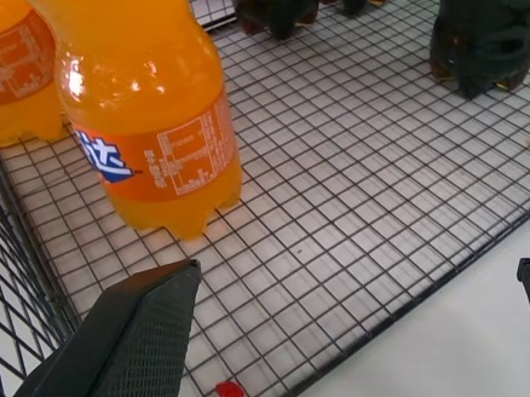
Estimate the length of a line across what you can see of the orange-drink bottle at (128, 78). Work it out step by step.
Real size: about 6.1 cm
Opposite edges: (60, 96), (218, 56)
Size in the image = sqrt((218 - 60)^2 + (96 - 56)^2) = 163 px
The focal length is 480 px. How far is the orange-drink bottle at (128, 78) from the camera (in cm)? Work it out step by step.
Distance from the camera = focal length * real size / size in the image = 480 * 6.1 / 163 = 18.0 cm
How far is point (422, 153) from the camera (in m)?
0.261
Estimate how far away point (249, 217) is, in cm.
23.7
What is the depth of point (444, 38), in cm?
27.1
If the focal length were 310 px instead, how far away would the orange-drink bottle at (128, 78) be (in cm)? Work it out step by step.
Distance from the camera = focal length * real size / size in the image = 310 * 6.1 / 163 = 11.6 cm
